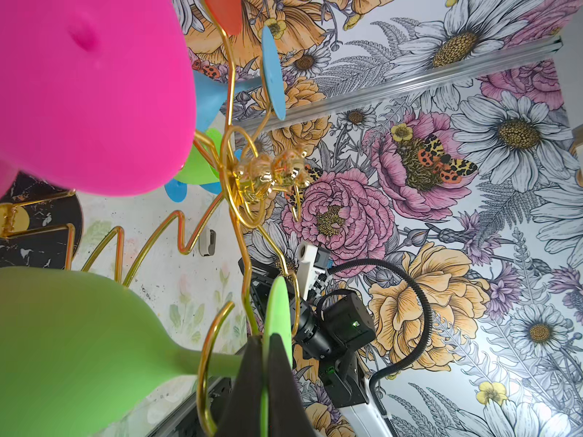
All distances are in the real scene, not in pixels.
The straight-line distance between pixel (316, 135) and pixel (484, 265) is 0.607 m.
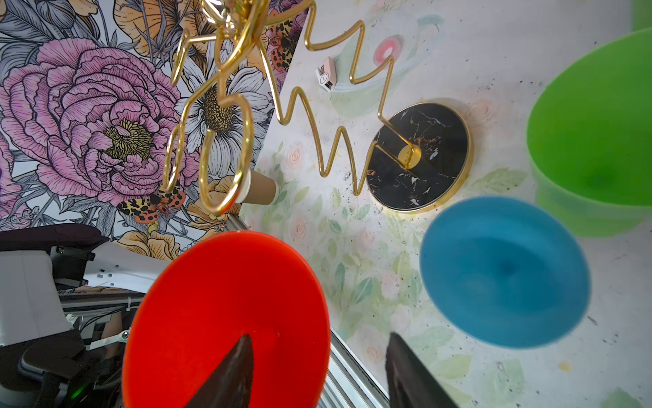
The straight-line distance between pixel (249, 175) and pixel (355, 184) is 0.254 m.
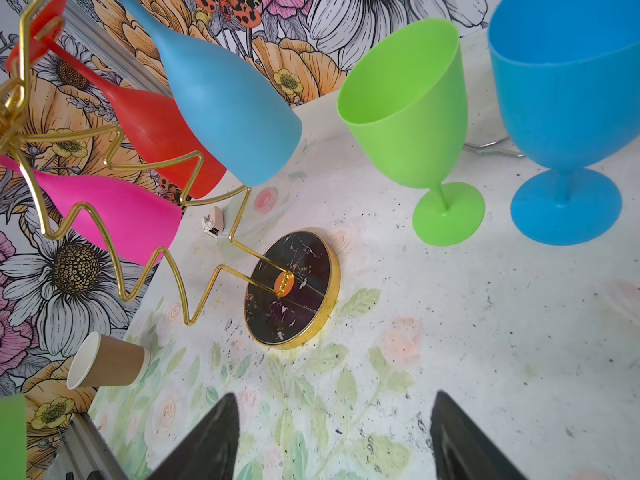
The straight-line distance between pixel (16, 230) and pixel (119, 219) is 0.461 m.
